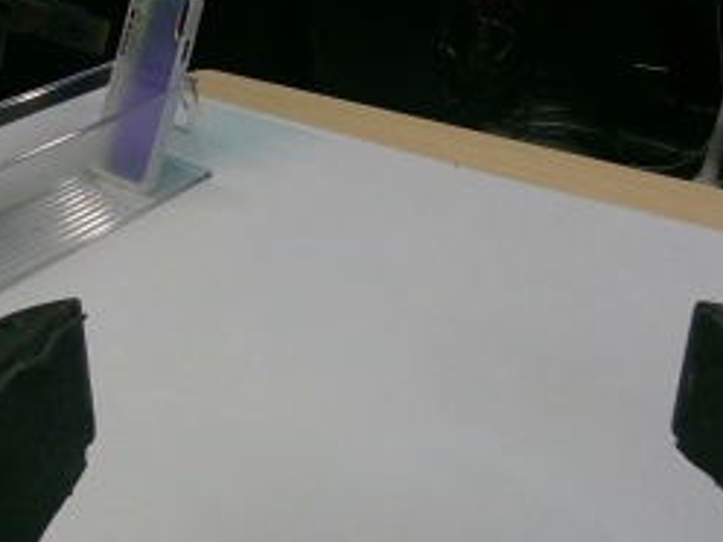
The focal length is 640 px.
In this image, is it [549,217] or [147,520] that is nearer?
[147,520]

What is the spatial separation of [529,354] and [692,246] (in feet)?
0.44

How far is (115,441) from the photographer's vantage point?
27.5 cm

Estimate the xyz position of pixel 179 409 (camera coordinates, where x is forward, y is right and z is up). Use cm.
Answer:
(28.9, -8.5, -6.5)

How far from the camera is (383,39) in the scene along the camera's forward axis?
1607 millimetres

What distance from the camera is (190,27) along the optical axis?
433 mm

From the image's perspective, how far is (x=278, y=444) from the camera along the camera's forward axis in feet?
0.89

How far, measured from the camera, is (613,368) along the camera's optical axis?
0.975 feet

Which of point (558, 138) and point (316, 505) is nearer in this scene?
point (316, 505)

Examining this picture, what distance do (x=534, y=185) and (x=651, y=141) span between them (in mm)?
1506

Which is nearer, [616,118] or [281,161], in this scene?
[281,161]

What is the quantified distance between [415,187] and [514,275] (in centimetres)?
11.4

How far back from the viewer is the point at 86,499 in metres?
0.25

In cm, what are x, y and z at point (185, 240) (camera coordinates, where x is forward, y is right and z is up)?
(40.4, -11.4, 2.0)

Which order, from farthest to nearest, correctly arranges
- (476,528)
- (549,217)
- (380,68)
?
(380,68) → (549,217) → (476,528)

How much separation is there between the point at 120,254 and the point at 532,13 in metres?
1.82

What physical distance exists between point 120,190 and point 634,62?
5.578ft

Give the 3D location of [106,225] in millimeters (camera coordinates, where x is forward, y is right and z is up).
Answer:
(423, -174, 31)

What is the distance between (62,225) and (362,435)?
27.7 centimetres

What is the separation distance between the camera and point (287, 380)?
30.1 cm

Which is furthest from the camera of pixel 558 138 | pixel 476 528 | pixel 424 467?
pixel 558 138

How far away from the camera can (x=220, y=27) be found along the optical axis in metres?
1.46

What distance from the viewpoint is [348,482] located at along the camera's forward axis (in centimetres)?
25.4
